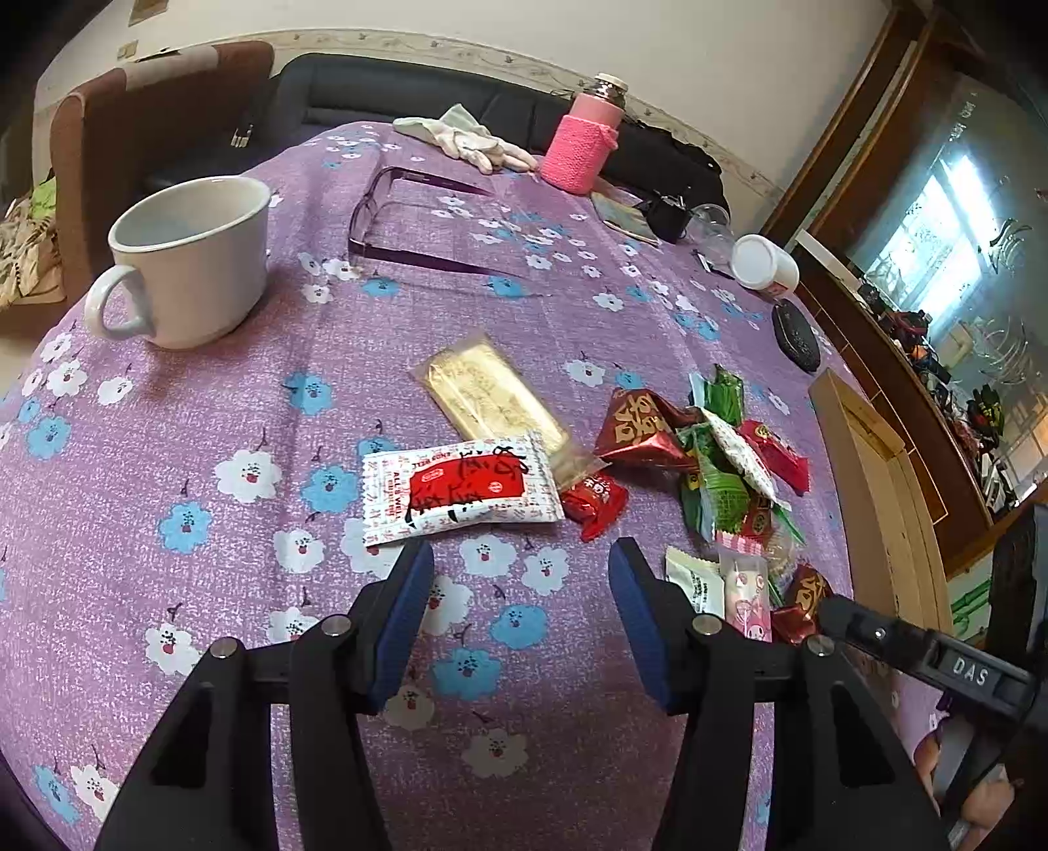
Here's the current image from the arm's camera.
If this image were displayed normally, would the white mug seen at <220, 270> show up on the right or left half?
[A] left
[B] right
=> A
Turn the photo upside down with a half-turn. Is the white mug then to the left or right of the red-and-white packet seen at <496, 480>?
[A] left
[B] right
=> B
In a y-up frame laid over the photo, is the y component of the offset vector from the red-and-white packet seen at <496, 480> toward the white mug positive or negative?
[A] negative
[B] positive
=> B
